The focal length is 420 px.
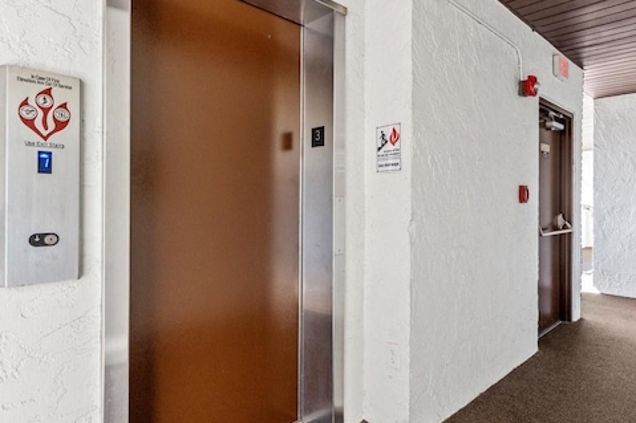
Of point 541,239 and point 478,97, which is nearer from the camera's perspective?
point 478,97

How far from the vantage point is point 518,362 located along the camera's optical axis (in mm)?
2868

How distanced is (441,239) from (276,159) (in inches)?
36.8

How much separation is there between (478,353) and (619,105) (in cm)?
407

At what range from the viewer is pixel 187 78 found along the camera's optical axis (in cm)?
177

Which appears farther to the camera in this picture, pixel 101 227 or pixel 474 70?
pixel 474 70

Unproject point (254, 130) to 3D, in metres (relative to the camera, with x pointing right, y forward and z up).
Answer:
(-0.29, 1.98, 0.38)

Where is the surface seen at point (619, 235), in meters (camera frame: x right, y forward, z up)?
(3.59, 4.76, -0.28)

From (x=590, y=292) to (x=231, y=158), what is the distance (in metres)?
5.06

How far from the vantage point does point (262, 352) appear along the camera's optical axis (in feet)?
6.73

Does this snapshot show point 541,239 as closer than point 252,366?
No

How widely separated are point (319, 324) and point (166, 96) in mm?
1242

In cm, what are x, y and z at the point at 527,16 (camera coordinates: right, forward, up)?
(146, 280, 136)

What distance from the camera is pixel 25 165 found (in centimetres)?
122

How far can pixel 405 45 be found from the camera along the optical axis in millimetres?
1964

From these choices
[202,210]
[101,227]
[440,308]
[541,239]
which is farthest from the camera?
[541,239]

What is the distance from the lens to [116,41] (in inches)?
54.0

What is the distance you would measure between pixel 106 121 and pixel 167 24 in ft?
1.90

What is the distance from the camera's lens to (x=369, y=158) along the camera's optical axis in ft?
7.02

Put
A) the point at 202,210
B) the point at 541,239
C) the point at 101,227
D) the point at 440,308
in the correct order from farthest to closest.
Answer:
the point at 541,239 > the point at 440,308 > the point at 202,210 > the point at 101,227

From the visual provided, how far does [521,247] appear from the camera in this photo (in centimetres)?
289

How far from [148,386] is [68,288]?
593 millimetres

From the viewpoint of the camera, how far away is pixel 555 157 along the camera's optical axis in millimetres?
3755
